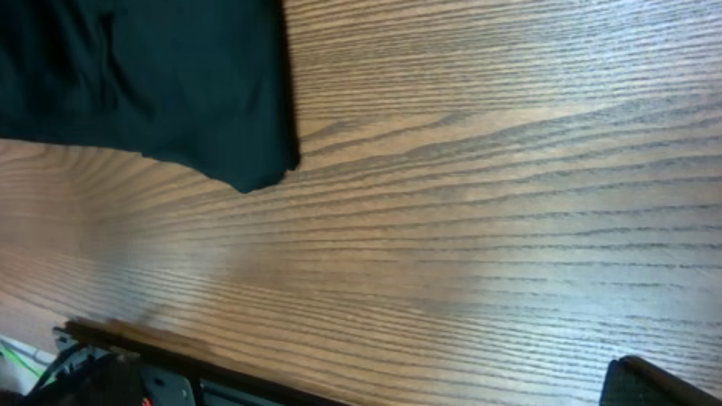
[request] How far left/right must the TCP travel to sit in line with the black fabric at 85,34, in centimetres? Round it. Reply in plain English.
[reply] The arm's lateral step to align the jaws with the black fabric at 85,34 is 23 centimetres to the left.
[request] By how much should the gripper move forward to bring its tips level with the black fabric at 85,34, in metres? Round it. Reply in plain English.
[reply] The forward offset of the black fabric at 85,34 from the gripper's fingertips along the approach axis is 0.33 metres.
